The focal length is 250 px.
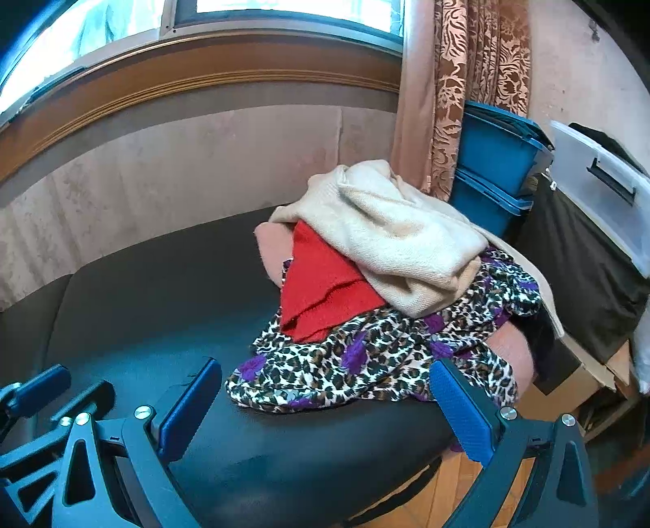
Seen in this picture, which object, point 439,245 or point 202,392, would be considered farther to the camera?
point 439,245

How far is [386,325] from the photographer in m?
0.23

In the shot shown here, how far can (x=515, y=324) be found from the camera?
242 mm

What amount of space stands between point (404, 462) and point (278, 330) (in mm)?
191

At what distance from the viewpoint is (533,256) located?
0.47m

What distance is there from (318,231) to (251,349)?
0.514 ft

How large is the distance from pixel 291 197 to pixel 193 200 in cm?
25.1

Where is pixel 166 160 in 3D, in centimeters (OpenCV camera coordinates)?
(-31.9, -24.7, 38.8)

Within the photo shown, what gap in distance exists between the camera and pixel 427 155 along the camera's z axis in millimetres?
553

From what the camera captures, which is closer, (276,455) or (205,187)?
(276,455)

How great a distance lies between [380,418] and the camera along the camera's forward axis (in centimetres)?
20.6

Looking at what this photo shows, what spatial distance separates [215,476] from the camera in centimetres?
15.5

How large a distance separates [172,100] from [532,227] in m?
0.89

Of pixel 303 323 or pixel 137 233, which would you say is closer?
pixel 303 323

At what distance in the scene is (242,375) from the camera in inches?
8.55

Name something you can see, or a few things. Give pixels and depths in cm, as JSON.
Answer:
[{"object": "curtain", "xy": [451, 102], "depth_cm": 43.3}, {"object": "stacked blue bins", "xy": [496, 163], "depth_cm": 49.1}, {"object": "cream knit sweater", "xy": [398, 240], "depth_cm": 24.2}]

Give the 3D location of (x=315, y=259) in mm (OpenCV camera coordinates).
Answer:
(-9, -25, 281)

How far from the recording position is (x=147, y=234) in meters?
0.46
